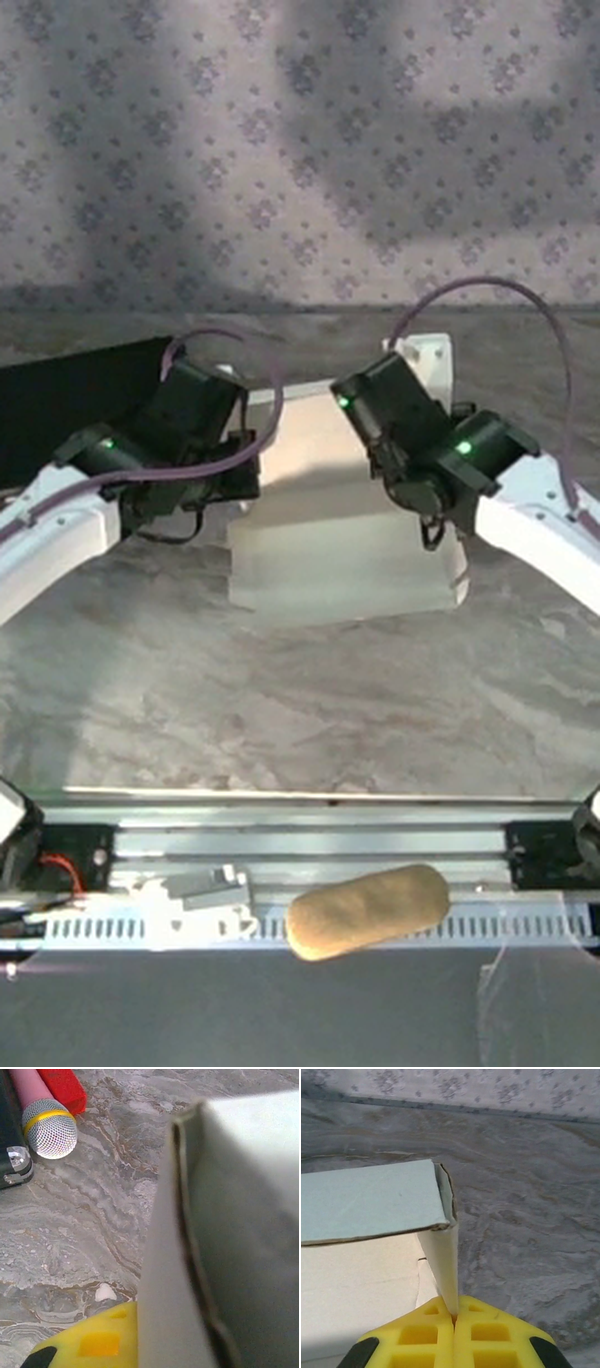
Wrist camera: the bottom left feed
How far into the scene is pixel 9,1178, counting from the camera? Give it in centimeters. Number only.

22.8

Check whether the distance from the camera to pixel 297,1069 is below 67 cm. Yes or no?

Yes.

Find the distance between pixel 5,1129 and pixel 9,1178. Give it in centimeters. Number only.

4.1

Looking at this photo, is pixel 5,1129 or pixel 119,1289 farther from where the picture was taken?

pixel 119,1289

Which has more distance from the camera: pixel 131,1070 or pixel 30,1350?

pixel 131,1070

Please compute the straight-line distance between pixel 297,1069 and pixel 30,1350. Give it in centimeters. Number only.

51.2

Please compute the straight-line distance between pixel 86,1127 and pixel 119,1289. Give it in centimeters. Number only.

18.2

How far does the camera sit from pixel 86,1127? Give it in centimeters. Number only.

30.1

